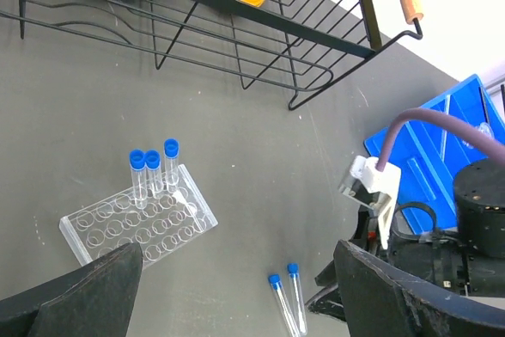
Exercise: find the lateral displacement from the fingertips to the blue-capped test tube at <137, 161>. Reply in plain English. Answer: Roughly 8.4 centimetres left for the blue-capped test tube at <137, 161>.
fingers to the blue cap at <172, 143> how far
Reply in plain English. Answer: I estimate 18.0 centimetres.
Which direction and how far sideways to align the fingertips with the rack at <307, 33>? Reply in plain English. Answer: Something like 7.1 centimetres right.
